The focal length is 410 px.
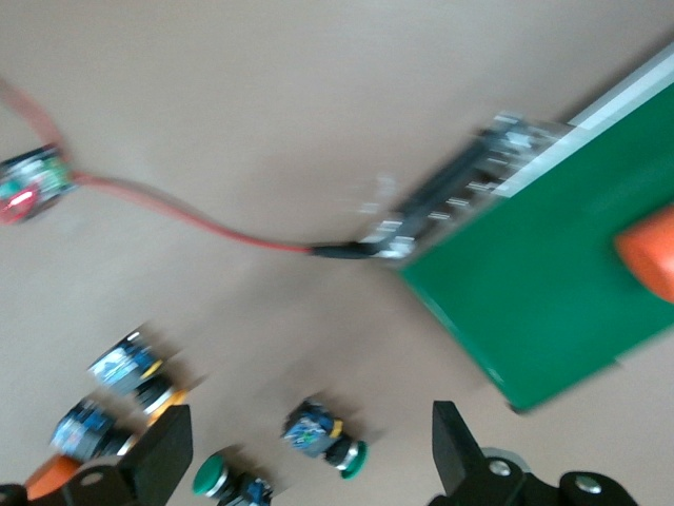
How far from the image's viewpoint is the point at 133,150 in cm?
30.4

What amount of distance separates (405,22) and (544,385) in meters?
0.266

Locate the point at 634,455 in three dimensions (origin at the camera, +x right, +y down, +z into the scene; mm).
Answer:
(290, 195, 399)

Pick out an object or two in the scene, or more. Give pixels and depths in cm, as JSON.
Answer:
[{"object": "green-capped button", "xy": [321, 439], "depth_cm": 36.7}]

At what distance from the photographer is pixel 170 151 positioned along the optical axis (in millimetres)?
304

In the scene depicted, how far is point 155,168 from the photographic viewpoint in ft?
1.014

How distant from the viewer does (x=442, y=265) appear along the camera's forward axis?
258 millimetres

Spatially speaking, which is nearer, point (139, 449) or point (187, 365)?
point (139, 449)

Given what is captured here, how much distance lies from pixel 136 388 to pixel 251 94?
0.267 m

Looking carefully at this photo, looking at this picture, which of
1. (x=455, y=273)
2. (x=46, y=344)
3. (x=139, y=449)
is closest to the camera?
(x=139, y=449)

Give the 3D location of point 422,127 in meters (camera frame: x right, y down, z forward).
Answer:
(0.059, -0.093, 0.291)

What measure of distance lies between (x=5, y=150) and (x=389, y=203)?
294 mm

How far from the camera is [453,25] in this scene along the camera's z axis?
267mm

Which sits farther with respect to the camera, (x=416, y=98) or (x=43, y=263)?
(x=43, y=263)

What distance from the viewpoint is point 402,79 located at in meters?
0.280

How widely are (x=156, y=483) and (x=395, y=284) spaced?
0.800 ft

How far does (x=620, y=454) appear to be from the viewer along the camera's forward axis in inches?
15.70

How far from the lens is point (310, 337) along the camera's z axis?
1.184ft
